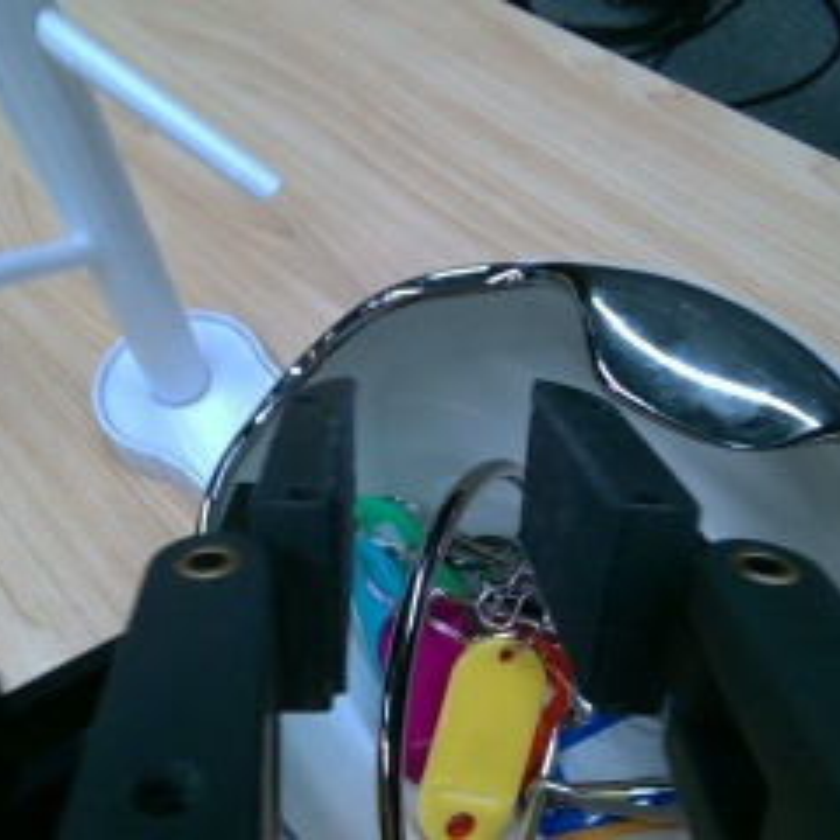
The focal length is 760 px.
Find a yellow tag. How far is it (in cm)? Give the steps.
Position in the image: (498, 684)
Endpoints: (439, 730), (527, 754)
Size in the image = sqrt((527 - 439)^2 + (754 - 730)^2) = 91 px
Actual size ≈ 1.9 cm
Depth = focal length * actual size / size in the image = 760 * 1.9 / 91 = 15.9 cm
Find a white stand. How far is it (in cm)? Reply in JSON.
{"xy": [187, 376], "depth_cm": 23.9}
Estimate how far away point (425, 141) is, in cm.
32.5
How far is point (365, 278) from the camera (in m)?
0.288
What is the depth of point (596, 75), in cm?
33.7
